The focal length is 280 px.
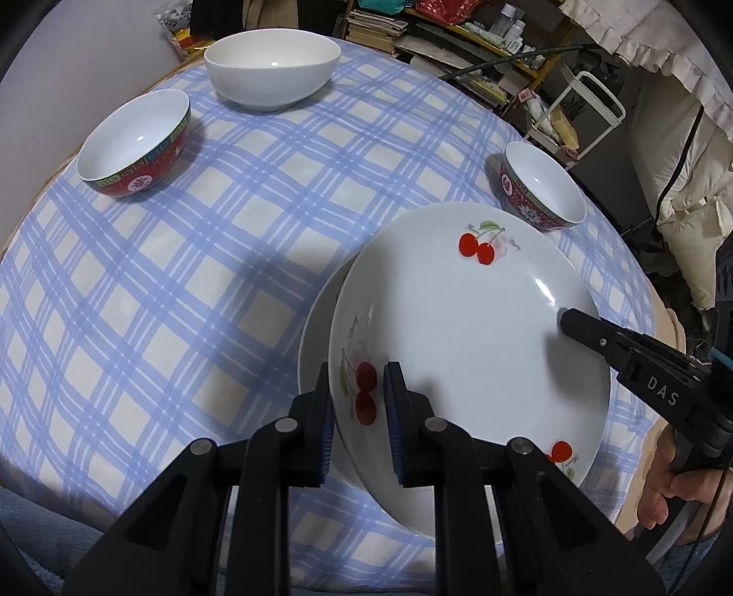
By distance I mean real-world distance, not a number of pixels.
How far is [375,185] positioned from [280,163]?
0.081 meters

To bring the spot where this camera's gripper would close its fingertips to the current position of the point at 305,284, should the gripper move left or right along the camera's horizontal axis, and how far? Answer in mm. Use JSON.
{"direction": "left", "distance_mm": 38}

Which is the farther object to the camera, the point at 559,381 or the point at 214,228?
the point at 214,228

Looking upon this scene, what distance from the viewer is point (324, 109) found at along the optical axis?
24.1 centimetres

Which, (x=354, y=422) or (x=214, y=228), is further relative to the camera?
(x=214, y=228)

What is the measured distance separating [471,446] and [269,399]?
13.0 cm

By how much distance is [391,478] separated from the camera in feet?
0.318

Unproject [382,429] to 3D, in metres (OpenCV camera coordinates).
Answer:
(0.009, 0.057, 0.113)

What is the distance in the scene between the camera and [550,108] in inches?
20.95

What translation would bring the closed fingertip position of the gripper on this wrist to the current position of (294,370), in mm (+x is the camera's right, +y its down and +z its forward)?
(-42, 10, 38)

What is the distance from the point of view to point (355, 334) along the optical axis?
0.121 m

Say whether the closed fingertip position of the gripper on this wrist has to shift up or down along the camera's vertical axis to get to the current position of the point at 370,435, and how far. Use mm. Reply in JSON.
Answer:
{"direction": "down", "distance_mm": 21}

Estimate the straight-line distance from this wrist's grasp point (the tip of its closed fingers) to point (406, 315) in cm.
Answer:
3.8

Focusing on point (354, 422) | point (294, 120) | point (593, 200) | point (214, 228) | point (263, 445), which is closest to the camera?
point (263, 445)

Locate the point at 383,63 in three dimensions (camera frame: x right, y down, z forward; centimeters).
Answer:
(3.1, -34.7, 30.9)

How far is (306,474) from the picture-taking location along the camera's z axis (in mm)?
63

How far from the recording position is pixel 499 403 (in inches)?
5.55

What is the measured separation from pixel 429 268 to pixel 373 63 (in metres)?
0.354

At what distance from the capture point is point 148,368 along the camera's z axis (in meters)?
0.144

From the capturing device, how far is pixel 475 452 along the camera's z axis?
0.203 ft

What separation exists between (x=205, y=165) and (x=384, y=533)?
0.317 metres

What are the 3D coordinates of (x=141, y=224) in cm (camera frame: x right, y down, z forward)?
(-17.2, -5.8, 16.6)

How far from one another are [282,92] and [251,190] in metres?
0.101

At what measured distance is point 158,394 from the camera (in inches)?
5.56

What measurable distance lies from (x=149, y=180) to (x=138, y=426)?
17.5cm

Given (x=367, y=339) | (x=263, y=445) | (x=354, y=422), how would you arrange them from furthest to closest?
(x=367, y=339) → (x=354, y=422) → (x=263, y=445)

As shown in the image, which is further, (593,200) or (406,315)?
(593,200)
